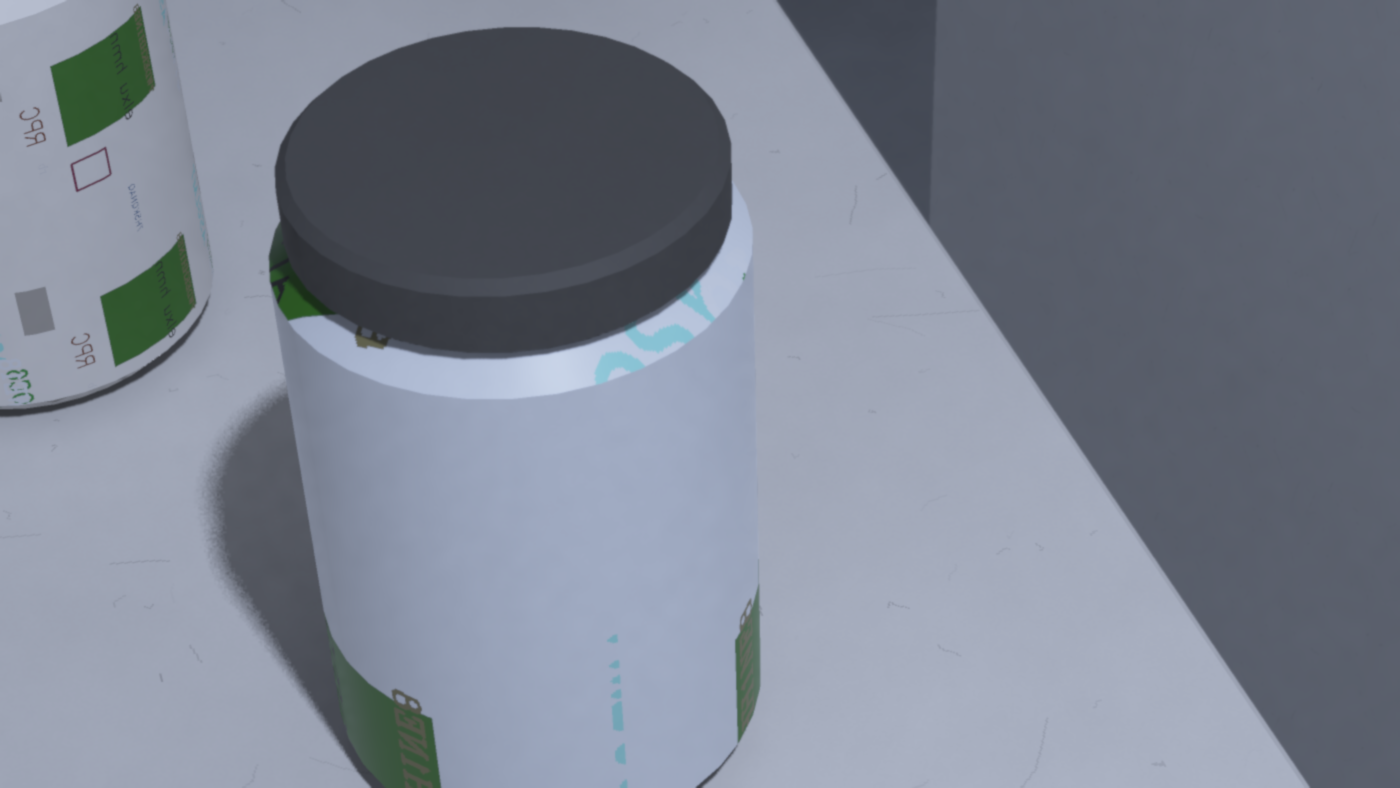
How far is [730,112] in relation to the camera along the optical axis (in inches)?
26.94

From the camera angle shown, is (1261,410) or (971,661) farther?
(1261,410)

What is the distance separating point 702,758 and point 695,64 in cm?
24.9

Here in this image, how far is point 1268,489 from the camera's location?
3.348 ft

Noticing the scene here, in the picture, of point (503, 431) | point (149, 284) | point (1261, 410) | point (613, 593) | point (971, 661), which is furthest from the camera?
point (1261, 410)

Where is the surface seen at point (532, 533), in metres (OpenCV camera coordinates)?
(-0.028, 0.023, 0.449)

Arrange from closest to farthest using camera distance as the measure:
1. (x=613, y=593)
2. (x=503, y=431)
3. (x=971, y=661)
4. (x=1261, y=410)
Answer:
(x=503, y=431)
(x=613, y=593)
(x=971, y=661)
(x=1261, y=410)

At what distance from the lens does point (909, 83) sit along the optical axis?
6.572 feet

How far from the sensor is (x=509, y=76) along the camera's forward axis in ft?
1.522

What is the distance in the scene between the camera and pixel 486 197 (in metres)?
0.437

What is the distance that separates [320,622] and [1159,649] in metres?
0.168

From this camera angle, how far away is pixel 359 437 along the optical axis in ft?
1.463

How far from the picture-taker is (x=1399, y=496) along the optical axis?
0.921m

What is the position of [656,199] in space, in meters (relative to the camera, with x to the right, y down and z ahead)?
(-0.007, -0.031, 0.436)

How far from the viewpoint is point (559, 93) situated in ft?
1.507

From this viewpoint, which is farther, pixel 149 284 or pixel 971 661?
pixel 149 284

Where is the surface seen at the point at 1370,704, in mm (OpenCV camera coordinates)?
(241, 112, 980)

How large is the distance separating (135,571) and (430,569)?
127 millimetres

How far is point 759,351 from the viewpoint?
0.612m

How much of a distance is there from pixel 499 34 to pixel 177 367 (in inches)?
6.77

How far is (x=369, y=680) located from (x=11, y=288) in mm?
142

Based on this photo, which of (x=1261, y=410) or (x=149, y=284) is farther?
(x=1261, y=410)

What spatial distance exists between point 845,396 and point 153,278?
0.154 meters
